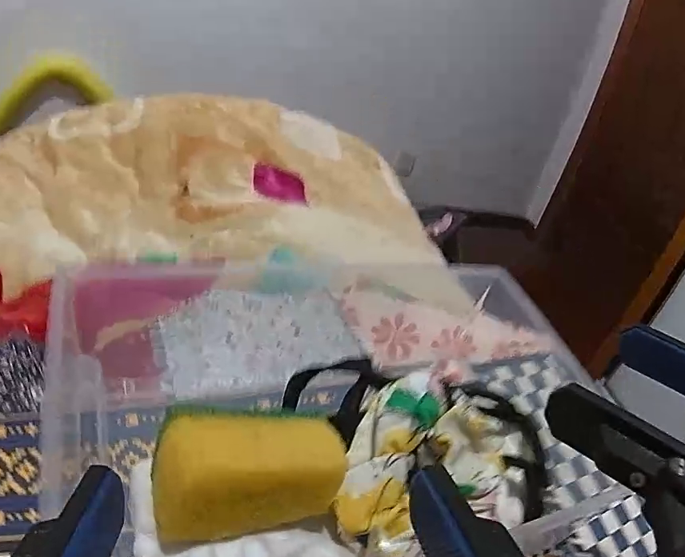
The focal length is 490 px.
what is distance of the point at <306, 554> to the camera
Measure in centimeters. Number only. 15.4
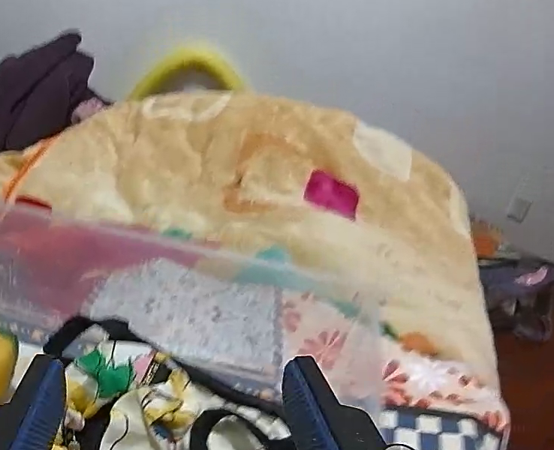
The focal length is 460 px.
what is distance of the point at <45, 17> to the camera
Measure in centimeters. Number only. 136.3
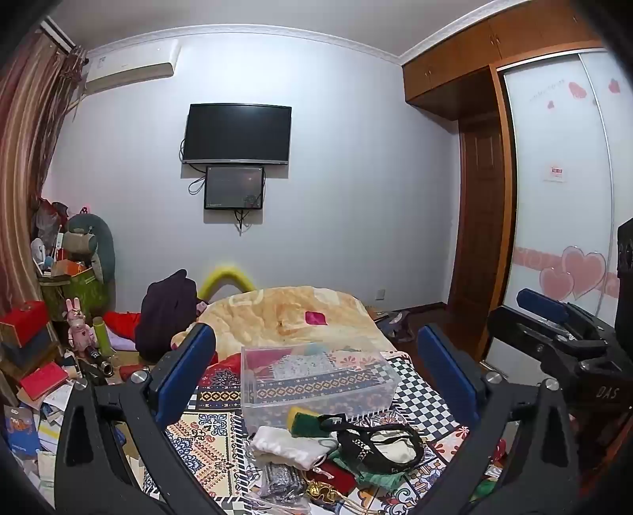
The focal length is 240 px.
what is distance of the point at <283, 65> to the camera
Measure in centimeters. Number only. 146.8
